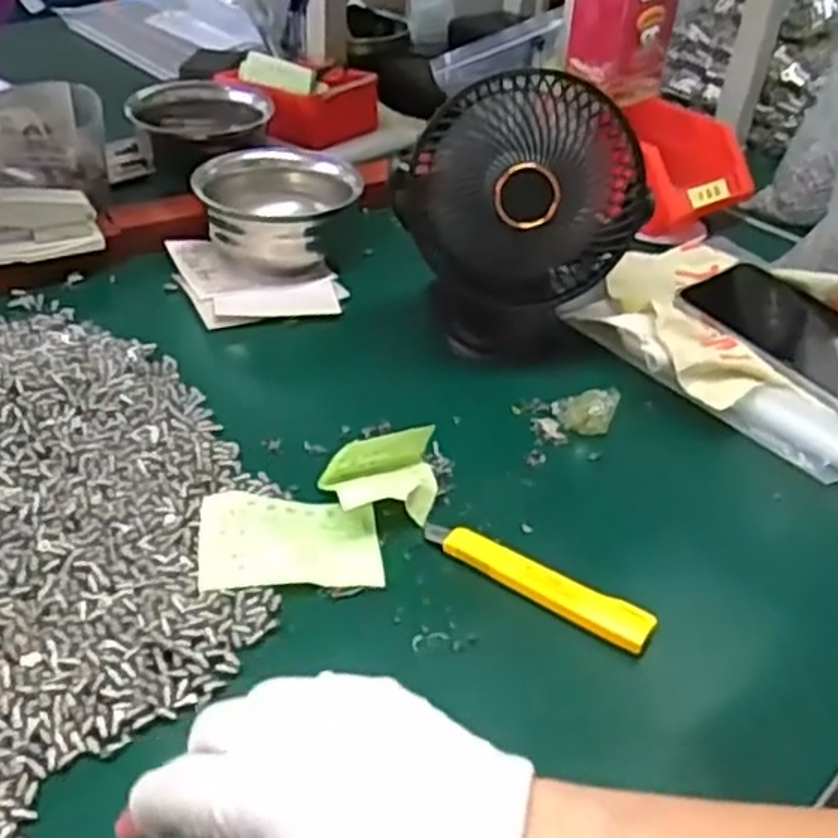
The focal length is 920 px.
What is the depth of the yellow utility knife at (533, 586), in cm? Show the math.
Edges: (424, 525), (650, 638)
True size parallel to the image plane: about 12.9 cm
Apparent size = sqrt((650 - 424)^2 + (638 - 525)^2) = 253 px
Depth = focal length * true size / apparent size = 920 * 12.9 / 253 = 46.9 cm
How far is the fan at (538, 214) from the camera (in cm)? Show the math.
Edges: (520, 68), (520, 358)
True size parallel to the image plane: about 19.3 cm
Apparent size = 358 - 68 = 290 px
Depth = focal length * true size / apparent size = 920 * 19.3 / 290 = 61.2 cm
